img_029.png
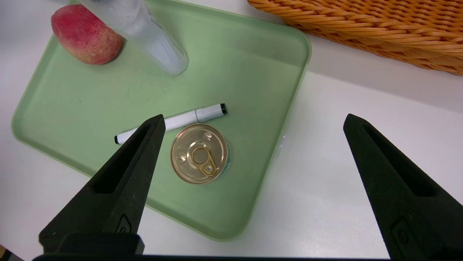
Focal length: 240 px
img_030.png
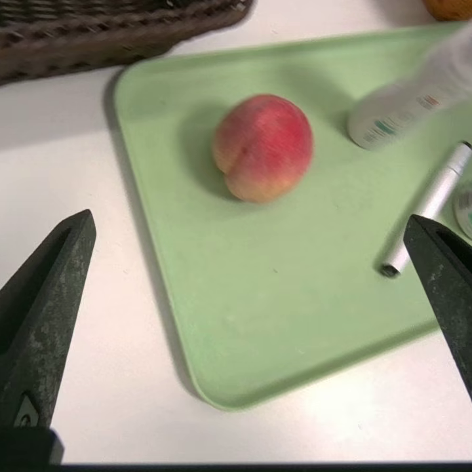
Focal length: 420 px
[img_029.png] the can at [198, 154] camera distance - 0.259 m
